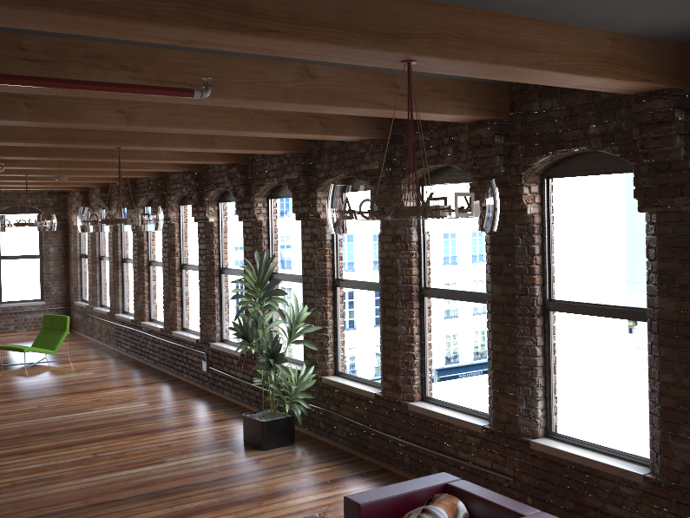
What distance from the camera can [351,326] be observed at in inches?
322

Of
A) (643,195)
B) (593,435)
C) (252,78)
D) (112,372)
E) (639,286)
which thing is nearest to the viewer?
(252,78)

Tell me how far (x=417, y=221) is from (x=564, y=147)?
2.62 m

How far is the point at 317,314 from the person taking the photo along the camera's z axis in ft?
27.7

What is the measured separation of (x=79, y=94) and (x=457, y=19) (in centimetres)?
214

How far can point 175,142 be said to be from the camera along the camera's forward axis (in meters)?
7.46

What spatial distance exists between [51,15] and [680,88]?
143 inches

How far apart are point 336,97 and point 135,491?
4.06 metres

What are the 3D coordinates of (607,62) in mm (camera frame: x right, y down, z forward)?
(1444, -1080, 4259)

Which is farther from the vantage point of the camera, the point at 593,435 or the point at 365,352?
the point at 365,352

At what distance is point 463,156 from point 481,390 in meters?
1.98

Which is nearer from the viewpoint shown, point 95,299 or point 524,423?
point 524,423

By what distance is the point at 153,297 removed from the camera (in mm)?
13175

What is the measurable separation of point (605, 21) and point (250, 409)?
7045mm

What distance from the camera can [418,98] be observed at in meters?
5.40

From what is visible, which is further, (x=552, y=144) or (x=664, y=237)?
(x=552, y=144)

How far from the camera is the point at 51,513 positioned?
20.9ft

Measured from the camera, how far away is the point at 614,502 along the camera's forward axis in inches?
211

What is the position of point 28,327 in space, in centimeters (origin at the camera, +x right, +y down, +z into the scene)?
(-705, 153, 1687)

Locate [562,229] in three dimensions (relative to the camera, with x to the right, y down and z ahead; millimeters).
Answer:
(1629, -224, 5847)

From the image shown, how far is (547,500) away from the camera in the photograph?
19.2 ft

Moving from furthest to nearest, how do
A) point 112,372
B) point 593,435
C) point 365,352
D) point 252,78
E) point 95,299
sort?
point 95,299
point 112,372
point 365,352
point 593,435
point 252,78

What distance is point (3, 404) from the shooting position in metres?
10.2
